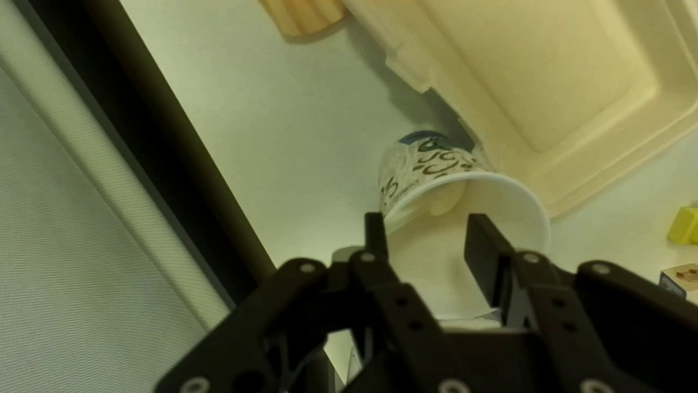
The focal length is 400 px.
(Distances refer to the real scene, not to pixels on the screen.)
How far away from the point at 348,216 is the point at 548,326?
9.23 inches

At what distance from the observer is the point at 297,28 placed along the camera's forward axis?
0.245 m

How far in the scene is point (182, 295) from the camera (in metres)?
0.341

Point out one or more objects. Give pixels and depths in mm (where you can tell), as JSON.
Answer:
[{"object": "pale plastic spoon", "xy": [447, 198]}, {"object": "paper cup", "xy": [411, 172], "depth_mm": 216}]

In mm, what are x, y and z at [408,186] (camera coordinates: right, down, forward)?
(29, -6, 203)

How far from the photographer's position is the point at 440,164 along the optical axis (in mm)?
209

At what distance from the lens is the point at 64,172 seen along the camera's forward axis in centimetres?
26.1

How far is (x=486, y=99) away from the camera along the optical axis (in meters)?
0.275

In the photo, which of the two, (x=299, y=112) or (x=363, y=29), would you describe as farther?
(x=299, y=112)

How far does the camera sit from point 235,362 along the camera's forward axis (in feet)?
0.273

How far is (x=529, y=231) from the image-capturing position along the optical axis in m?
0.205

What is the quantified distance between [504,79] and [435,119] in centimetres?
5.1

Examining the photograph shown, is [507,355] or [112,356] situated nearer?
[507,355]

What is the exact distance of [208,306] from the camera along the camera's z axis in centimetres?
36.1

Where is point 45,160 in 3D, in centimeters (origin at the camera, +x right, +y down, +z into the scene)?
(-19.1, -2.4, 24.9)

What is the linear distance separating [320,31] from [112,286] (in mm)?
216

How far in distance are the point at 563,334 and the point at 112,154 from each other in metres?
0.316

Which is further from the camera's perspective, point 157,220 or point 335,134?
point 157,220
